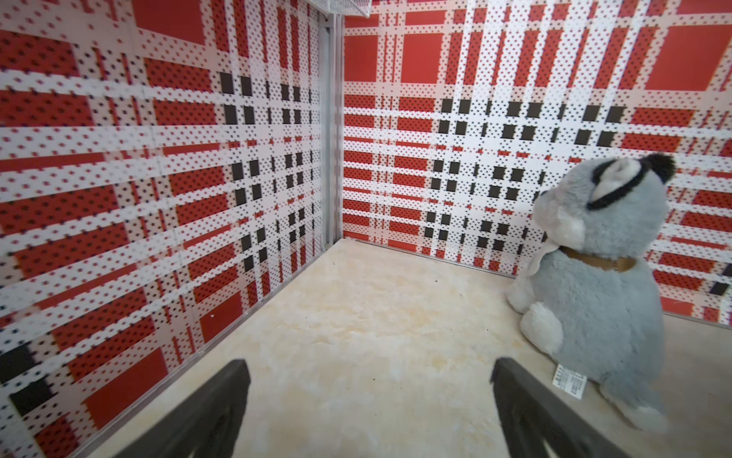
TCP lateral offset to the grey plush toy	right 9.3 in
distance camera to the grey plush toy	11.0 in
